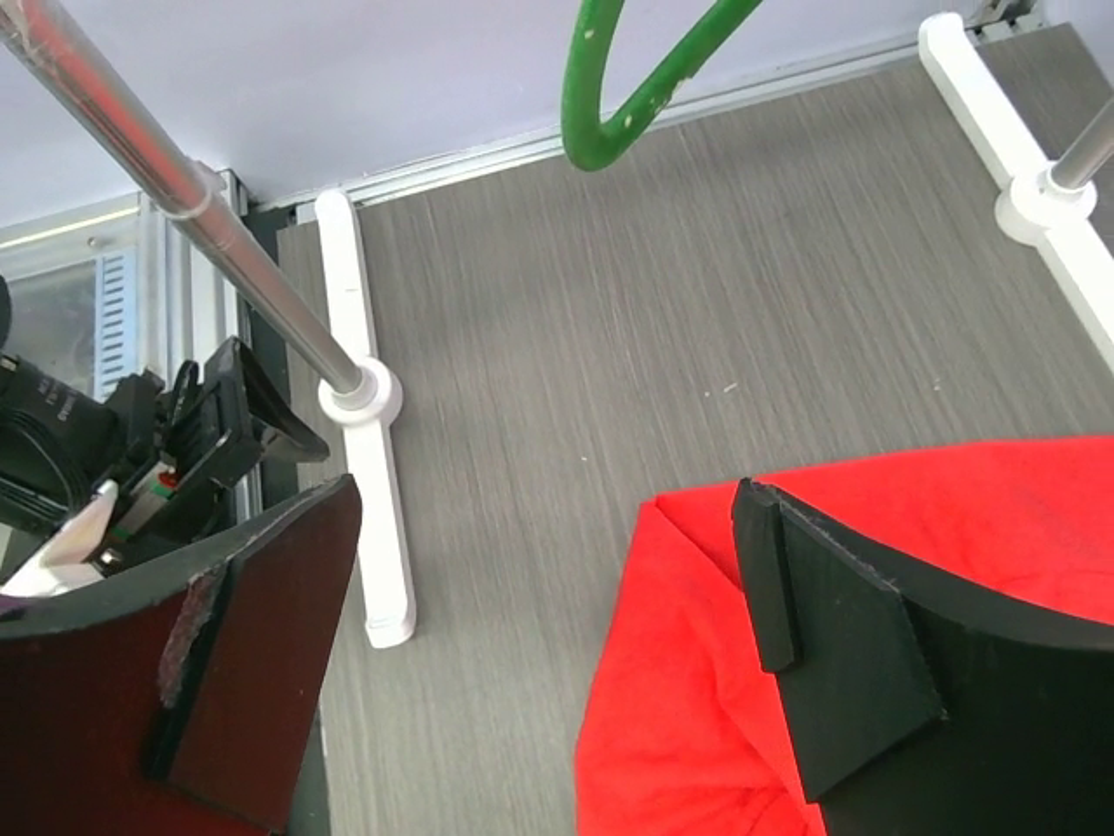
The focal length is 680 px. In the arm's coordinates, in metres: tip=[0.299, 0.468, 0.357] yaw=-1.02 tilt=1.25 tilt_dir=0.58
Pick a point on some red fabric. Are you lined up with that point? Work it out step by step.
Red fabric: pixel (683, 749)
Where the gripper would land if lowered vertically: (598, 623)
Offset right in the picture ≈ 0.050 m
Offset up in the picture ≈ -0.075 m
Picture right, in the arm's axes = (cos(yaw), sin(yaw)) = (cos(-1.02), sin(-1.02)) = (0.523, -0.852)
Picture up, in the arm's axes = (-sin(yaw), cos(yaw)) = (0.852, 0.523)
Move = offset right · picture right + offset up · picture up = 0.050 · (0.523, -0.852) + (-0.075) · (0.852, 0.523) = (-0.038, -0.082) m
Goal = tip + move = (0.299, 0.468) + (-0.038, -0.082) = (0.261, 0.386) m
Distance to move = √((-0.038)² + (-0.082)²) = 0.090 m
Lined up (within 0.02 m)? 0.090 ≥ 0.02, so no
